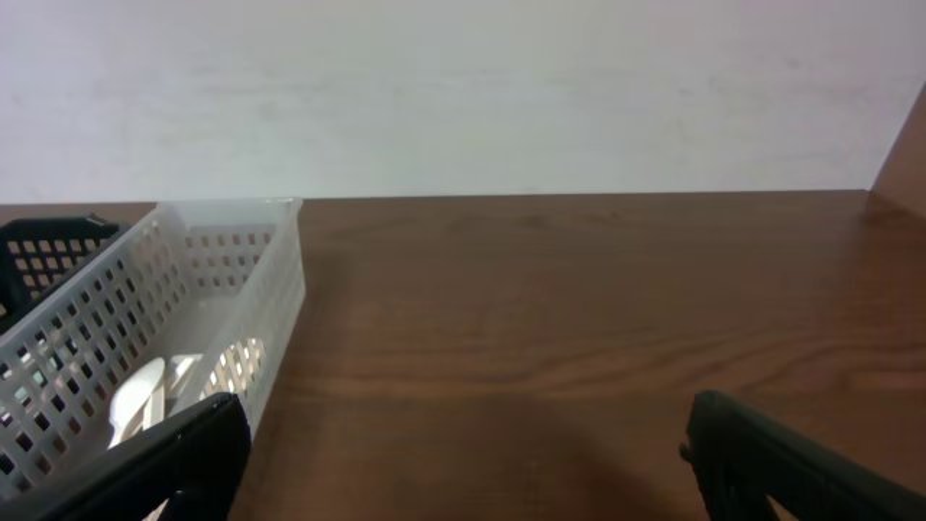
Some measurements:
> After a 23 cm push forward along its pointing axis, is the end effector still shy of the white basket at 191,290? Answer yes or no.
Yes.
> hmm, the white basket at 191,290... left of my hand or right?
Left.
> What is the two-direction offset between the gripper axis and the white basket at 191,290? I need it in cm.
23.9 cm left, 12.6 cm down.
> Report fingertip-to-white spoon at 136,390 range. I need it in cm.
30.5 cm.
